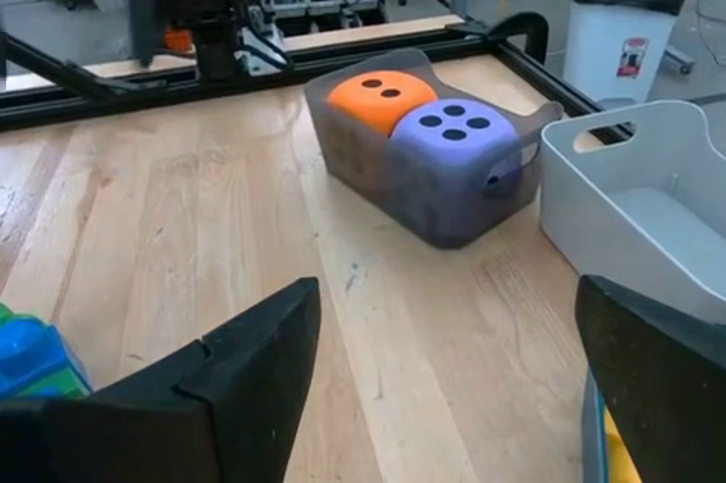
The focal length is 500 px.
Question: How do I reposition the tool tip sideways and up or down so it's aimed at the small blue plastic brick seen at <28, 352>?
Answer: It needs 20.6cm left and 10.4cm down.

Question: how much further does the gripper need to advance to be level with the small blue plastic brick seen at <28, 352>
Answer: Close to 11.9cm.

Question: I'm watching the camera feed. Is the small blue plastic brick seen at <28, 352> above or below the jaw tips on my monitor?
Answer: In the shot, the small blue plastic brick seen at <28, 352> is below the jaw tips.

